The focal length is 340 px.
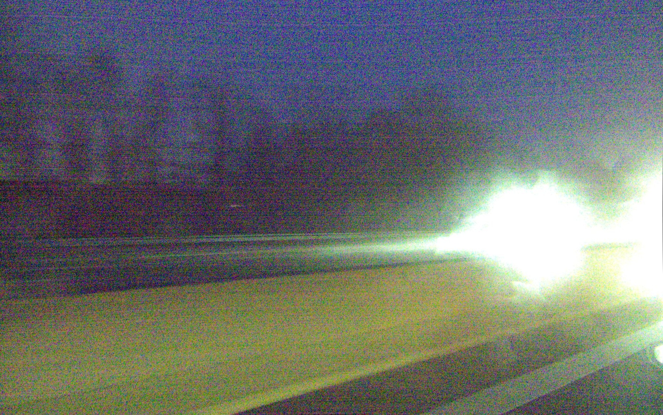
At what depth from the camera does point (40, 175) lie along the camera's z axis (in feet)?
93.6

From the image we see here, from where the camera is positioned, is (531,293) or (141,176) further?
(141,176)

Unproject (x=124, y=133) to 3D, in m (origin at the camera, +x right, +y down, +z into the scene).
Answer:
(-19.34, -6.76, 31.33)

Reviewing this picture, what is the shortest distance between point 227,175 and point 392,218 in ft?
71.2

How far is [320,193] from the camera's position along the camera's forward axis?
43.2 meters

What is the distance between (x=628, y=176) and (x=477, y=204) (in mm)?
21272

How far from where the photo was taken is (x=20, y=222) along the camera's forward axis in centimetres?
2488

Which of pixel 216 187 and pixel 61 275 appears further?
pixel 216 187

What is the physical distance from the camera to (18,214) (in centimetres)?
2569

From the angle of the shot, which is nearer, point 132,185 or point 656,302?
point 656,302

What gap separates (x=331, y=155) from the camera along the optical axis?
155 ft

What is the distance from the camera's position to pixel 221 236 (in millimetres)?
28276

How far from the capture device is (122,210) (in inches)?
1137

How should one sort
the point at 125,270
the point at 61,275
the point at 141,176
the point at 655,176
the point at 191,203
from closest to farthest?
the point at 61,275 < the point at 125,270 < the point at 191,203 < the point at 141,176 < the point at 655,176

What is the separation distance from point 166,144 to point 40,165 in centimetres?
1056

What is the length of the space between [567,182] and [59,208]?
60.3 metres

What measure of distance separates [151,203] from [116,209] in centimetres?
270

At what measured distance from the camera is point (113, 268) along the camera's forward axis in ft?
42.1

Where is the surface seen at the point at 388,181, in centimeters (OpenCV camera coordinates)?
(705, -352, 4357)

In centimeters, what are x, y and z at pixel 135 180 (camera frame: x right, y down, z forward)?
(-1919, -275, 3280)

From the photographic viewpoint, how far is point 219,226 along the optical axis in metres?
31.8

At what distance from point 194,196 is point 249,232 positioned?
6594mm

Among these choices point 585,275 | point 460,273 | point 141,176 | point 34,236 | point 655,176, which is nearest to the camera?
point 460,273
